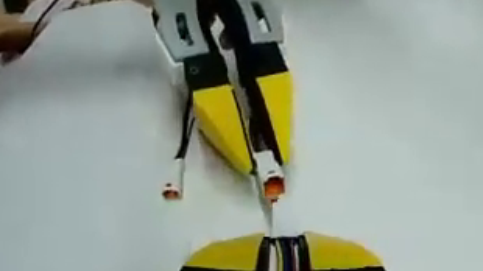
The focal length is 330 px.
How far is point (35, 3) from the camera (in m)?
0.680
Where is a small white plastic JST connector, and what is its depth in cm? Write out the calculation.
Location: (270, 176)
Endpoints: (263, 151), (277, 200)
Size in the image = sqrt((277 - 263)^2 + (200 - 151)^2) = 51 px
Physical size: about 2.6 cm
Distance = focal length * physical size / size in the image = 330 * 2.6 / 51 = 16.8 cm
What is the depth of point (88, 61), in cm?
30.7
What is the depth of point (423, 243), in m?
0.145
